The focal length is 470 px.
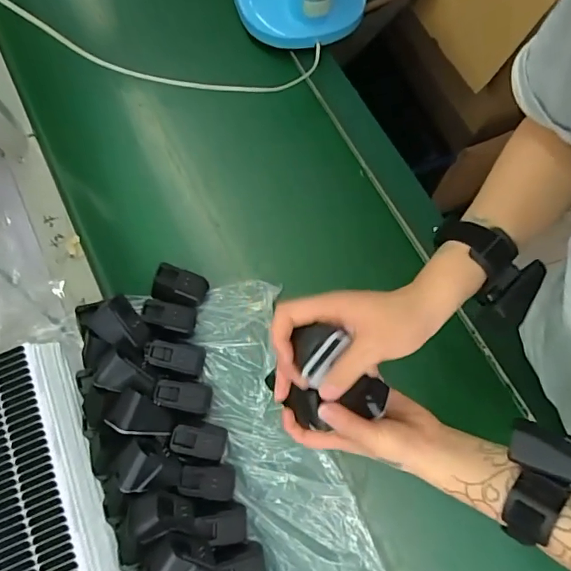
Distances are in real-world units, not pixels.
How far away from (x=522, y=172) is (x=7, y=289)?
58.7cm

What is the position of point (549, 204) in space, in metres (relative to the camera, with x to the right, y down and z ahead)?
(0.223, -0.068, 0.392)

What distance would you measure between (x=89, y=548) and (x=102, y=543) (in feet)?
0.127

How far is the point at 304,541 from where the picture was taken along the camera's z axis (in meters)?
0.522

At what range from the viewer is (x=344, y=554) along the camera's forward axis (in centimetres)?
51.9

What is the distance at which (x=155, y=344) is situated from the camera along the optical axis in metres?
0.558

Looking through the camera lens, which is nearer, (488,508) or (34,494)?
(488,508)

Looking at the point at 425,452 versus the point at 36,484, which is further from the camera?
the point at 36,484

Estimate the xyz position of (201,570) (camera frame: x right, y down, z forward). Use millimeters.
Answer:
(-82, 276, 451)

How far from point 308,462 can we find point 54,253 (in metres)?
0.432

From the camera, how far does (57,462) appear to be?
48.9 cm

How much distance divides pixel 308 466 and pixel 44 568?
283 mm

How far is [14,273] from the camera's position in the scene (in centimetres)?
61.4

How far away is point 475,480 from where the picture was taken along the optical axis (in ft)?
1.251

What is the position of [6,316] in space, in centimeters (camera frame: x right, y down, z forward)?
(-33.3, 3.7, 55.6)

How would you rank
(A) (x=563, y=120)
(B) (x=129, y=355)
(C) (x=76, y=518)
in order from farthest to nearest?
(B) (x=129, y=355), (C) (x=76, y=518), (A) (x=563, y=120)

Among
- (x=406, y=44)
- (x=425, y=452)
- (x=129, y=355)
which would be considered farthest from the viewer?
(x=406, y=44)

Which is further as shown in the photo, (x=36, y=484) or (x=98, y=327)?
(x=98, y=327)

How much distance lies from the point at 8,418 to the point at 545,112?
1.920 ft

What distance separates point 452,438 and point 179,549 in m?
0.277

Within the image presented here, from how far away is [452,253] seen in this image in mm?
380

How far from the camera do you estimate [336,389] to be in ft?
1.157

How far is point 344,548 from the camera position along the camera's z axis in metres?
0.521
